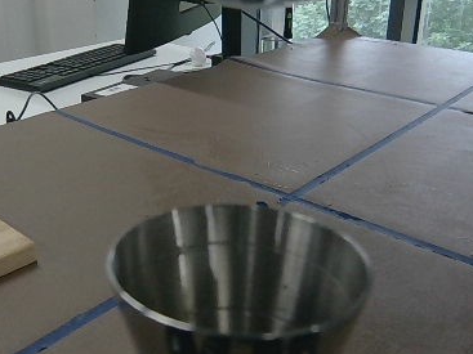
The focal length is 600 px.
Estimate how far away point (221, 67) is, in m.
1.095
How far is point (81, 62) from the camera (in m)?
1.486
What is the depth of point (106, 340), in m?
0.397
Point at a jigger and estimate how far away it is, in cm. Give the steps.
Position in the image: (223, 353)
Edge pixels: (125, 322), (352, 322)
Apparent span = 352 - 125 = 227 px
Real span ~ 5.4 cm
Distance from the camera = focal length * real span / apparent span = 600 * 5.4 / 227 = 14.3 cm
